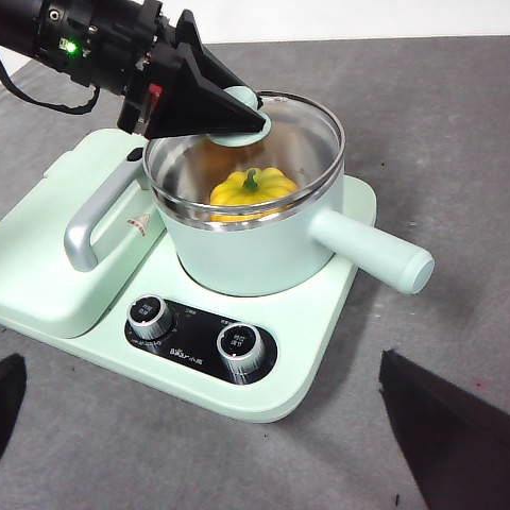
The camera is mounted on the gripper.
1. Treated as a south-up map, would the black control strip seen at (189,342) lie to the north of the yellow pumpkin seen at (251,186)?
yes
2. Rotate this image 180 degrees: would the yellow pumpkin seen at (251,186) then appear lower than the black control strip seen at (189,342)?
yes
